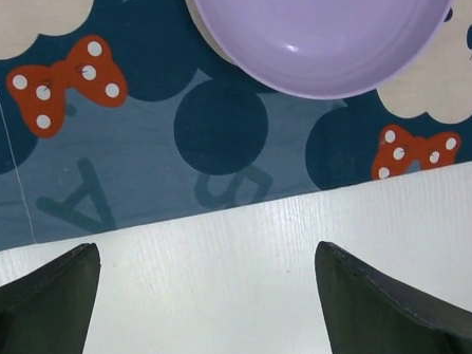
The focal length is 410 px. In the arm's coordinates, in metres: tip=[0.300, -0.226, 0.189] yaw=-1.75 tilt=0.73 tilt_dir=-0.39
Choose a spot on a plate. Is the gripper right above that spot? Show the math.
Plate: at (322, 22)
Spot straight below the gripper: (167, 191)
Offset right in the image ≈ 0.117 m
Offset up in the image ≈ 0.125 m
Image right, in the arm's axes = (cos(yaw), sin(yaw)) = (cos(-1.75), sin(-1.75)) = (-0.178, -0.984)
Image up, in the arm's axes = (-sin(yaw), cos(yaw)) = (0.984, -0.178)
Move = offset right × image right + offset up × image up = 0.117 × (-0.178, -0.984) + 0.125 × (0.984, -0.178) = (0.102, -0.137) m
Goal = tip + move = (0.300, -0.226) + (0.102, -0.137) = (0.402, -0.363) m
Length of the move = √(0.102² + (-0.137)²) = 0.171 m
Lined up (within 0.02 m)? 0.171 ≥ 0.02, so no
